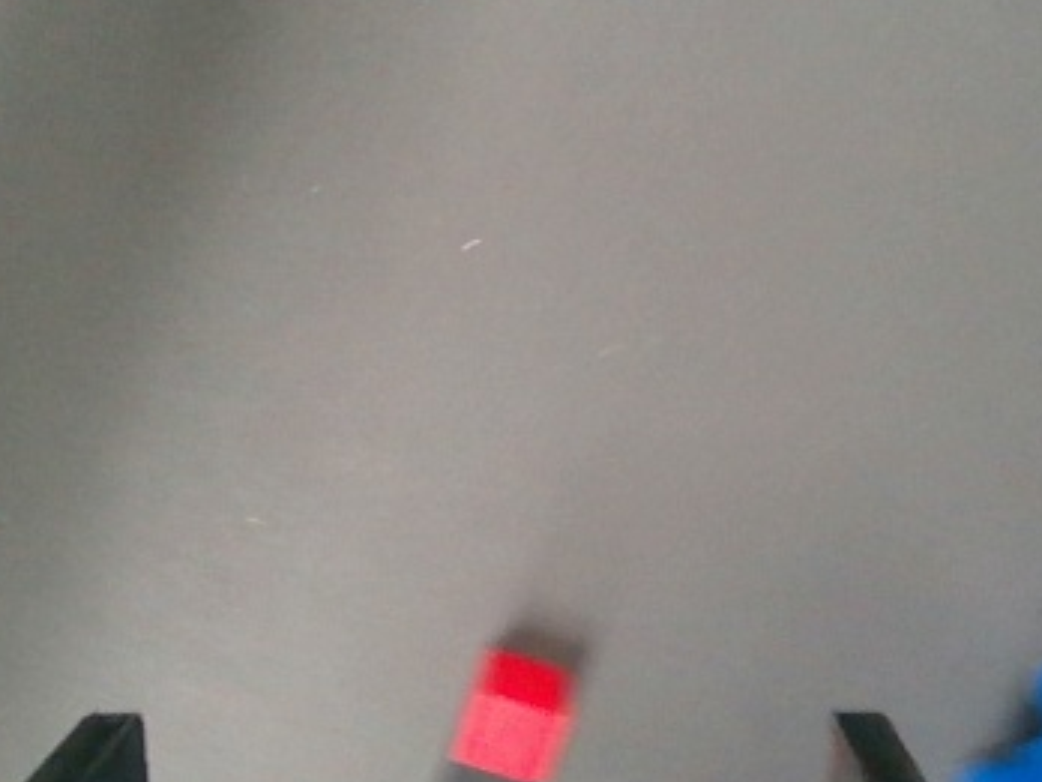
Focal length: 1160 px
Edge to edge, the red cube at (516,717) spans 4 cm.
